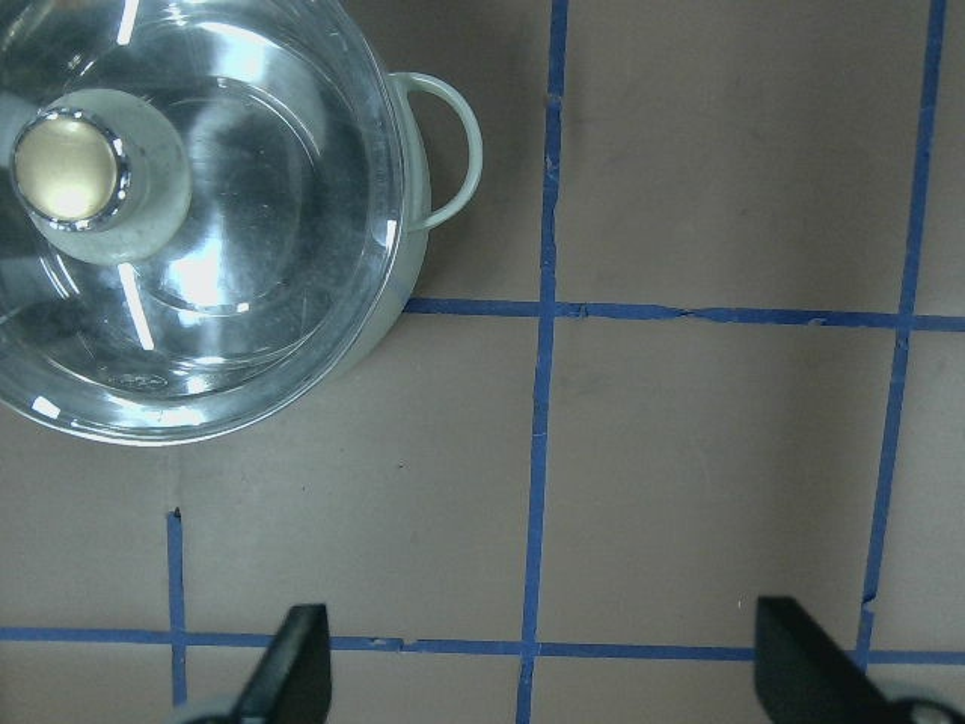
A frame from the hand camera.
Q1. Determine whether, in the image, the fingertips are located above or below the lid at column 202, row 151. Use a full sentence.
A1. The fingertips appear below the lid at column 202, row 151 in the image.

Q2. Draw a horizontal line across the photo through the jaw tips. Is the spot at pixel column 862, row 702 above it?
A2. No.

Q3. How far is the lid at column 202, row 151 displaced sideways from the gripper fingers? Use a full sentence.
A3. Measured left/right from the fingertips, the lid at column 202, row 151 sits 17.3 centimeters to the left.

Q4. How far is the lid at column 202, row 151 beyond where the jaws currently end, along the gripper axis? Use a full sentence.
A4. In the pointing direction, the distance still to close between the jaws and the lid at column 202, row 151 is 25.0 centimeters.

